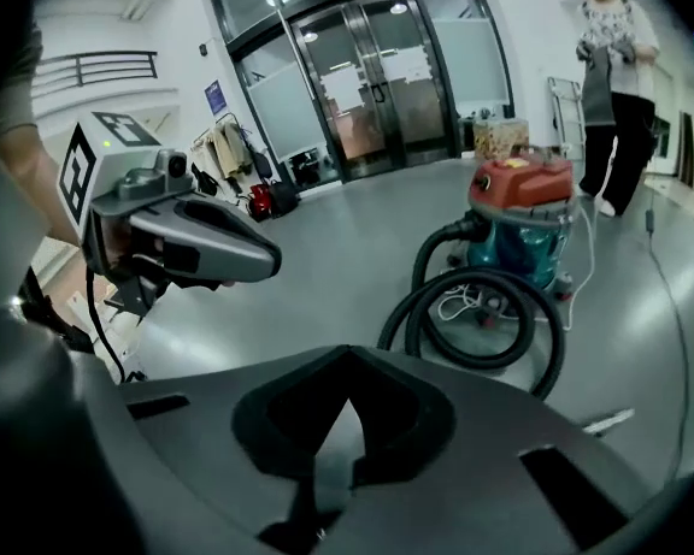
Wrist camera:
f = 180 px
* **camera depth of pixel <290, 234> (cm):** 162
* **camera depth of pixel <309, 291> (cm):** 90
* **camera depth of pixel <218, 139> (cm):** 161
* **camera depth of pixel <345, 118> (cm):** 191
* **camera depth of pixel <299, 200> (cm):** 263
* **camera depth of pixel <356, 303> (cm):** 74
